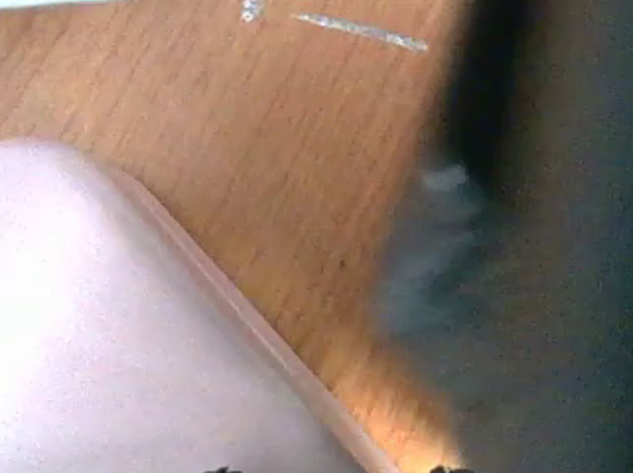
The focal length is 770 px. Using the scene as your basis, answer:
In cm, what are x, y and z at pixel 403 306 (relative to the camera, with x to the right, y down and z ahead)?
(1.4, 1.2, 12.7)

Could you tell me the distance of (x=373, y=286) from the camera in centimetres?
12.8

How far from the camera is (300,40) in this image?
132mm

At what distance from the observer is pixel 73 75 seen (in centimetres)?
13.7

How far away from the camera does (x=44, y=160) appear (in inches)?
4.12

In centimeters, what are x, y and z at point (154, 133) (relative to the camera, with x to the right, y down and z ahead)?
(-2.8, -1.8, 13.4)

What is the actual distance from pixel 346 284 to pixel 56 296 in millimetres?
48

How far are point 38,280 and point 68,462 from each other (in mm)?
24

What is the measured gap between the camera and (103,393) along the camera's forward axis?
100 millimetres

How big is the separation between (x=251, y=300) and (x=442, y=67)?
51mm

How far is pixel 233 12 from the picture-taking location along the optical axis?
13.4 cm

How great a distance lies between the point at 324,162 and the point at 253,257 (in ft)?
0.07

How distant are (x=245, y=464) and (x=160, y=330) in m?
0.02

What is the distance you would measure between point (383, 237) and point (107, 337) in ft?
0.16

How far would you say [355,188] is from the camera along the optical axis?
0.426 feet

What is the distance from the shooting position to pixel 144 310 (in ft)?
0.33

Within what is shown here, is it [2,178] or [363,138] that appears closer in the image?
[2,178]

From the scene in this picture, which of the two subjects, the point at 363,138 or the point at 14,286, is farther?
the point at 363,138

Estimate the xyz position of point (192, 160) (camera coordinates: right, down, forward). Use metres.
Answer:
(-0.021, -0.013, 0.133)

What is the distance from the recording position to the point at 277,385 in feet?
0.33
